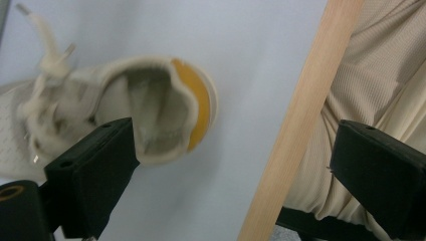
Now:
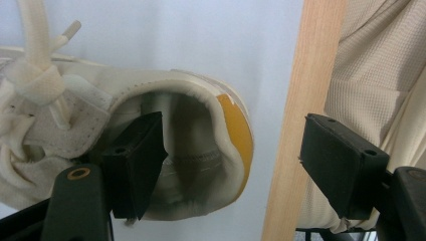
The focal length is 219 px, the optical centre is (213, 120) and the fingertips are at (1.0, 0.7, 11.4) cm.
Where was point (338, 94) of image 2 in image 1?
[345, 76]
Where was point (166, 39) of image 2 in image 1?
out of view
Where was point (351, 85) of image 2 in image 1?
[357, 70]
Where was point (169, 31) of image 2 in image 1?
out of view
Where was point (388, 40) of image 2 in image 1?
[393, 40]
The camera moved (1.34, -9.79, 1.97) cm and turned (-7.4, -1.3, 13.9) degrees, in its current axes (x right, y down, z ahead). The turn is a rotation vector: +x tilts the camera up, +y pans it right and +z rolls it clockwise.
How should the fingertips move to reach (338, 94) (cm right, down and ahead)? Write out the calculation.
Match in image 1: (345, 76)
Lens distortion: small
Corrected for the turn = (345, 76) rotated by (7.4, 1.3, -13.9) degrees = (339, 12)
Disparity in y = 12 − 94 = -82 px
Pixels from centre = 12 − 120 = -108 px
Depth = (focal length × move down − pixels from centre × move ahead) ÷ disparity = (219 × (-9.79) − (-108) × 1.97) ÷ (-82) = (-2144.01 − (-212.76)) ÷ (-82) = -1931.25 ÷ (-82) = 23.6 cm
Right of the camera = (x − centre x) × depth ÷ focal length = (338 − 213) × 23.6 ÷ 219 = 13.5 cm
Down from the camera = (y − centre y) × depth ÷ focal length = (94 − 120) × 23.6 ÷ 219 = -2.8 cm
From the fingertips = (right, down, depth) − fingertips = (13.5, -2.8, 23.6) − (1.0, 0.7, 11.4) = (12.5, -3.5, 12.2) cm
Between the fingers? no
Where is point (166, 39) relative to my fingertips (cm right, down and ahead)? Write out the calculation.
Match in image 1: out of view, so can't triangulate
Estimated depth ≈ 12.8 cm
Right of the camera = (x − centre x) × depth ÷ focal length = (166 − 213) × 12.8 ÷ 219 = -2.7 cm
Down from the camera = (y − centre y) × depth ÷ focal length = (39 − 120) × 12.8 ÷ 219 = -4.7 cm
From the fingertips = (right, down, depth) − fingertips = (-2.7, -4.7, 12.8) − (1.0, 0.7, 11.4) = (-3.7, -5.4, 1.4) cm
Between the fingers? no
